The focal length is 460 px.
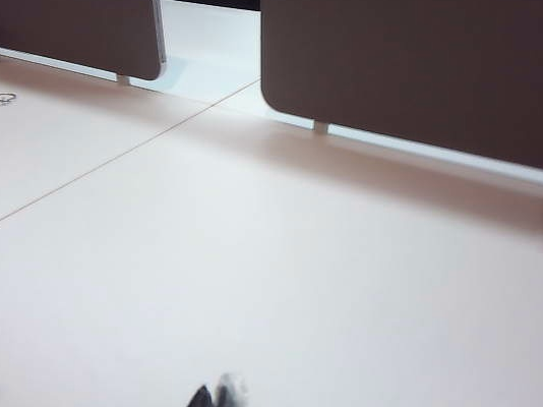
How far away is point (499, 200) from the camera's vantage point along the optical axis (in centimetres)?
55.3

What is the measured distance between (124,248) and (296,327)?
0.194 metres

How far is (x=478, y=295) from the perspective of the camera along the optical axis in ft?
1.368

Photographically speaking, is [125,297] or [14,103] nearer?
[125,297]

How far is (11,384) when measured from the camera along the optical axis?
12.82 inches

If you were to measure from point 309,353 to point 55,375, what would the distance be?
18.9 centimetres

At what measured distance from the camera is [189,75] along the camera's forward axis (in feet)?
2.983

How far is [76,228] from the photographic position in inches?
19.08

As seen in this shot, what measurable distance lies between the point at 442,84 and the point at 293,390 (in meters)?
0.415

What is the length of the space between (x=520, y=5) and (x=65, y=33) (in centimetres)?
72.6

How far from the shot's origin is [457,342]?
14.62 inches

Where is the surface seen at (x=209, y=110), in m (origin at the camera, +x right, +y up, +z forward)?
(-0.102, 0.154, 0.767)

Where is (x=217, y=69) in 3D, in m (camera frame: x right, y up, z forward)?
(-0.111, 0.272, 0.944)

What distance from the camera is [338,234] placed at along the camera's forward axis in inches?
19.28

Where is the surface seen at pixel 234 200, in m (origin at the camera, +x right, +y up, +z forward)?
(-0.043, 0.003, 0.538)

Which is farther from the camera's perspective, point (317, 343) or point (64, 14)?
point (64, 14)

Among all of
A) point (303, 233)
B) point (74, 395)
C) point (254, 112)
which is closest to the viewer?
point (74, 395)

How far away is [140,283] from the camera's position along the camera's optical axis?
1.368ft

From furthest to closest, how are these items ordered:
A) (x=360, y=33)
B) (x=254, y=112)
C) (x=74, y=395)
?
(x=254, y=112) > (x=360, y=33) > (x=74, y=395)

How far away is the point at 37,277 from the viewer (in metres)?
0.421

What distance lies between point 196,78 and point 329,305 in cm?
62.9

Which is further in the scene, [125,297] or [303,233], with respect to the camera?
[303,233]

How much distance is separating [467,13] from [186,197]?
1.233ft
